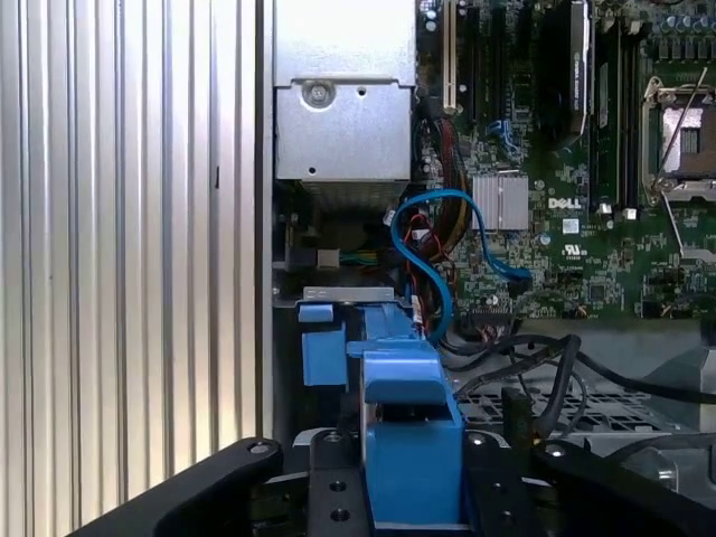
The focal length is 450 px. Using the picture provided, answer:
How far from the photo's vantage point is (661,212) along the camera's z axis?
352 millimetres

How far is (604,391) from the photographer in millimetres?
357

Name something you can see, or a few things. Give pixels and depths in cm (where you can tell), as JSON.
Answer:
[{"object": "grey power-supply box", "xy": [341, 112], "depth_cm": 20.3}, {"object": "blue cable", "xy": [432, 274]}, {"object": "disk", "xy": [408, 430], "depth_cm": 10.2}, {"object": "green motherboard", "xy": [582, 168], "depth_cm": 34.9}]

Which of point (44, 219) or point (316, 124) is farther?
point (44, 219)

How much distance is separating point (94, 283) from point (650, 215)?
17.87 inches

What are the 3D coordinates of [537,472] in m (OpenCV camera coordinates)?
(0.045, 0.050, 0.110)

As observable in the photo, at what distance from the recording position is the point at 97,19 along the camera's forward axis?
0.361 metres

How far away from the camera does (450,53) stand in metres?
0.334

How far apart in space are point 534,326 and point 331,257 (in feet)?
0.632

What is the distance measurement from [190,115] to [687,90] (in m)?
0.399

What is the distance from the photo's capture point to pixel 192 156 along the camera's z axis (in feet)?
1.196

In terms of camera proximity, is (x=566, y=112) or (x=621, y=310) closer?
(x=566, y=112)

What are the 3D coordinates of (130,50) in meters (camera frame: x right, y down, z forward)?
(-0.187, -0.185, 0.362)

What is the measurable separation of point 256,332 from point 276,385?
0.119 ft

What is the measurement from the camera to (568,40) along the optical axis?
28.3 cm

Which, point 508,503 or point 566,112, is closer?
point 508,503

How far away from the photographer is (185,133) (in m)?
0.364

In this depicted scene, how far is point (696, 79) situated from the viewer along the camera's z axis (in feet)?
1.136
